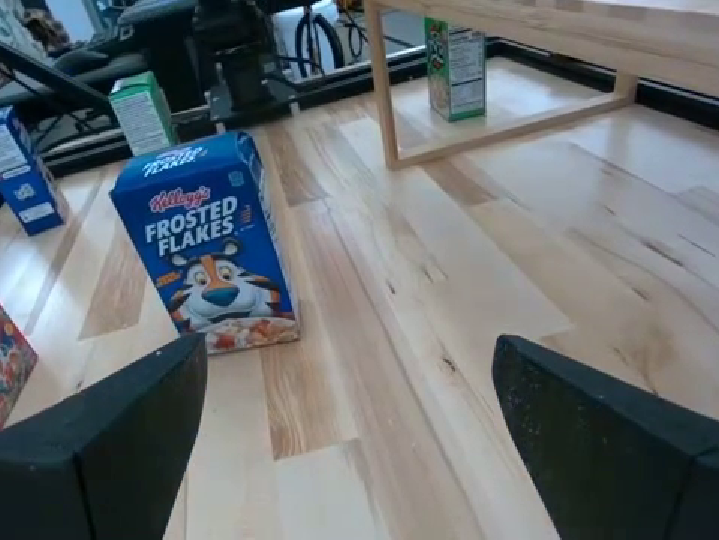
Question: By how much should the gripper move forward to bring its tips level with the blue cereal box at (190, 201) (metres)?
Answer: approx. 0.154 metres

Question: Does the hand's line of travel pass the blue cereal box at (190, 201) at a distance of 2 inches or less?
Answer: no

